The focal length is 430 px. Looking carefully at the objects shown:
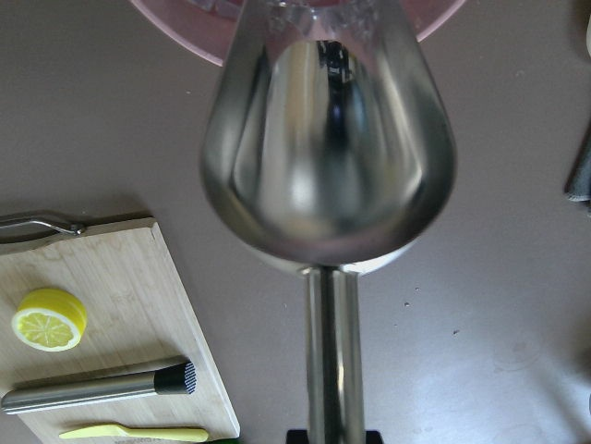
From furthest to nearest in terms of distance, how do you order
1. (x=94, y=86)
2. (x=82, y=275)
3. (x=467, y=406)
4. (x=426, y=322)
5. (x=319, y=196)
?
(x=467, y=406), (x=426, y=322), (x=82, y=275), (x=94, y=86), (x=319, y=196)

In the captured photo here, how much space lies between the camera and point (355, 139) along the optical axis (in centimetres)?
11.8

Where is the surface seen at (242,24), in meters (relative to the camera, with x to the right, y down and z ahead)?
(-0.018, -0.064, 0.141)

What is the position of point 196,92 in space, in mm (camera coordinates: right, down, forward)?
(-73, -93, 312)

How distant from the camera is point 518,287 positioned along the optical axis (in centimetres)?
43.9

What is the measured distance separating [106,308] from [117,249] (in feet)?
0.241

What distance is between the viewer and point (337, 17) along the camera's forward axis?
0.425 feet

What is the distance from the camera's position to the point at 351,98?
0.390 ft

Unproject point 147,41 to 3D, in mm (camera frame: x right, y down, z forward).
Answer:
(-102, -122, 291)

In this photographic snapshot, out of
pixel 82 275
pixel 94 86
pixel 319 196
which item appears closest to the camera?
pixel 319 196

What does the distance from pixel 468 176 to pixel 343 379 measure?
0.997 ft

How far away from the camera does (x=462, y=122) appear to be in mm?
336

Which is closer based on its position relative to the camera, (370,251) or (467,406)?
(370,251)

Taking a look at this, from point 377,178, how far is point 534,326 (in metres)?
0.449

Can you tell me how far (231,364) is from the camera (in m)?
0.481

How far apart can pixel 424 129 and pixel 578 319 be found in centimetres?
45.9

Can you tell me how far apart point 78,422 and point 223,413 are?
0.557ft

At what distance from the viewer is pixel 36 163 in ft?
1.100

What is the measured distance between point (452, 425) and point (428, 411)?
5.2 centimetres

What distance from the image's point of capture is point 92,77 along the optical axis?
0.990 feet

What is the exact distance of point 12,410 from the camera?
0.442 meters

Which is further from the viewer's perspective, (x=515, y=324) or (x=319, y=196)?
(x=515, y=324)

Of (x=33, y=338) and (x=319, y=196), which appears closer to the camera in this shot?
(x=319, y=196)
